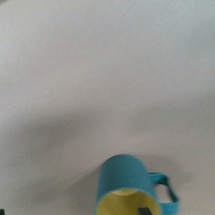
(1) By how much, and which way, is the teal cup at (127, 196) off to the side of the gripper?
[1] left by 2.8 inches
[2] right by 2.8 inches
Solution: 2
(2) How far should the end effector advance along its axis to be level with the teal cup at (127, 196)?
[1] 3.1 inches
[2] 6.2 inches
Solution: 2
